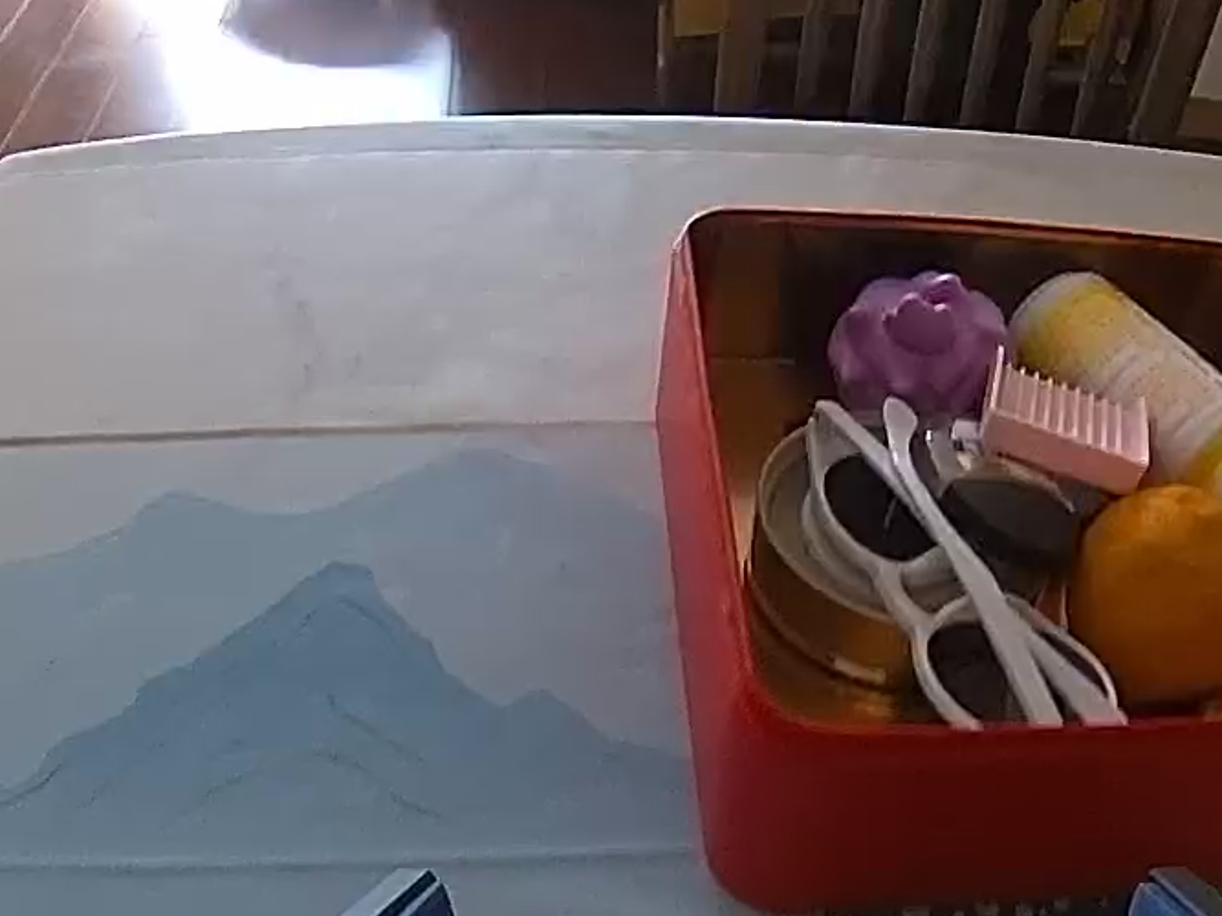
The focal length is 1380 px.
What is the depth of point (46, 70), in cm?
198.2
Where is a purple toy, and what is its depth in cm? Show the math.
Location: (924, 339)
Edge pixels: (829, 344), (1004, 344)
Size in pixels = 1004 − 829 = 175 px
Actual size ≈ 4.7 cm
Depth = focal length × actual size / size in pixels = 1380 × 4.7 / 175 = 37.1 cm
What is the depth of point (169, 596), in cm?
32.3
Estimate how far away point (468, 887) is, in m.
0.281
